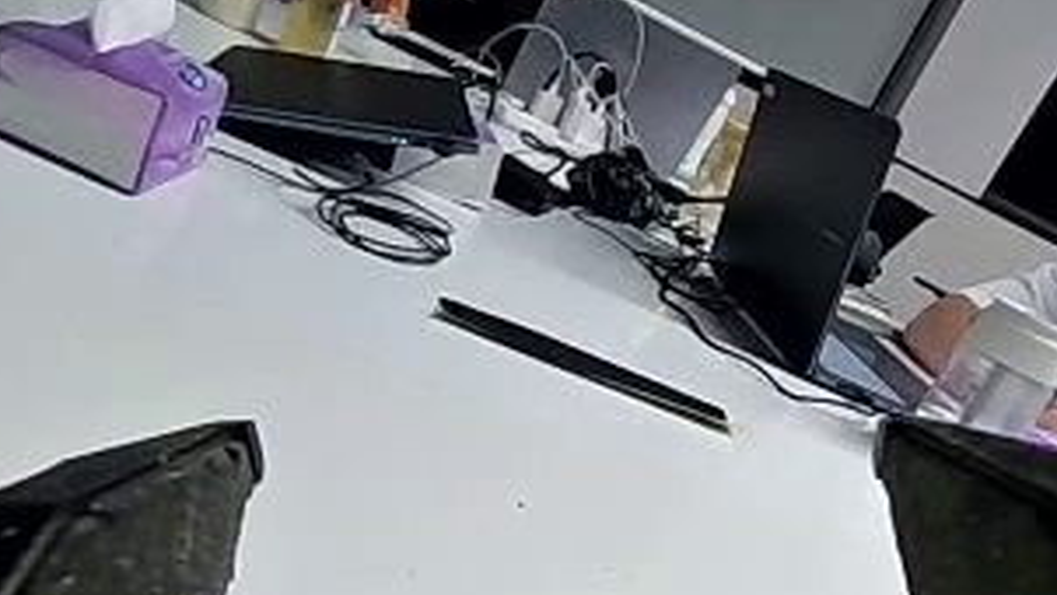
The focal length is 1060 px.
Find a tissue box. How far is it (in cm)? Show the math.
Location: (127, 117)
Endpoints: (66, 162), (114, 49)
Size in the image = √((114 − 66)² + (162 − 49)²) = 123 px
True size ≈ 6.3 cm
Depth = focal length × true size ÷ size in the image = 1060 × 6.3 ÷ 123 = 54.3 cm
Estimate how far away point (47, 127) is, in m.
0.548
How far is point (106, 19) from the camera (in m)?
0.555
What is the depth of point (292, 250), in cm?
61.2
